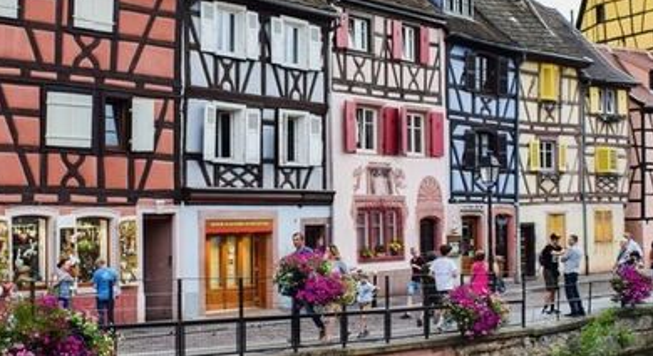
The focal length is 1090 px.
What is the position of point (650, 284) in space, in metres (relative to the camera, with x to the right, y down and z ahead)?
(7.70, 2.55, 26.05)

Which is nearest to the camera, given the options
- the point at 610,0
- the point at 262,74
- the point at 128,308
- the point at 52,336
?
the point at 52,336

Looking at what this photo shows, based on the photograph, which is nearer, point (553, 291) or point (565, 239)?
point (553, 291)

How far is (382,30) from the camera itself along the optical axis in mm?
29834

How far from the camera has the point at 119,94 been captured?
22.0 meters

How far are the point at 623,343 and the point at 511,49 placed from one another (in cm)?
1242

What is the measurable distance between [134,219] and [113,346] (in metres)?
8.18

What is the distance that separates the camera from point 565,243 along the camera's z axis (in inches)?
1491

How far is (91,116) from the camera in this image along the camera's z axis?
21468mm

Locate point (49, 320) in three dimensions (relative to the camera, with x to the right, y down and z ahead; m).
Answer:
(-3.40, 1.74, 13.35)

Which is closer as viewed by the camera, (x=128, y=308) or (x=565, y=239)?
(x=128, y=308)

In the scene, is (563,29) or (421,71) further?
(563,29)

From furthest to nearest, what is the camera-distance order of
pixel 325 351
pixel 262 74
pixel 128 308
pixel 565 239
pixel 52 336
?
pixel 565 239
pixel 262 74
pixel 128 308
pixel 325 351
pixel 52 336

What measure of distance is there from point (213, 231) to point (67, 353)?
36.3 ft

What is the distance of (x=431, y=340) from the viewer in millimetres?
19503

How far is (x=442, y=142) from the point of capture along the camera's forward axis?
3213 centimetres

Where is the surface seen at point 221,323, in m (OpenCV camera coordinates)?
(-1.55, 2.16, 16.19)

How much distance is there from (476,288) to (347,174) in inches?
336

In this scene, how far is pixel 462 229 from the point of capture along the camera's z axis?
109 ft

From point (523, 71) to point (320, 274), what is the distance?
19.7m

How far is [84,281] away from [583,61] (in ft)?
73.0

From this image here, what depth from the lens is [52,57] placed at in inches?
819

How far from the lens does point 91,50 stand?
21.5 meters
